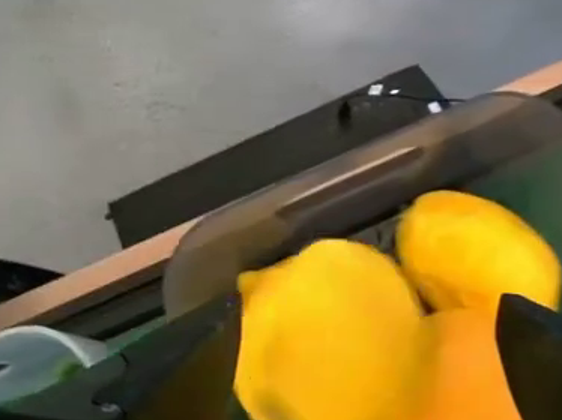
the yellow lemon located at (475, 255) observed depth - 16.8cm
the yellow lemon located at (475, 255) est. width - 3.9cm
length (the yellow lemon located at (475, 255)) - 5.6cm
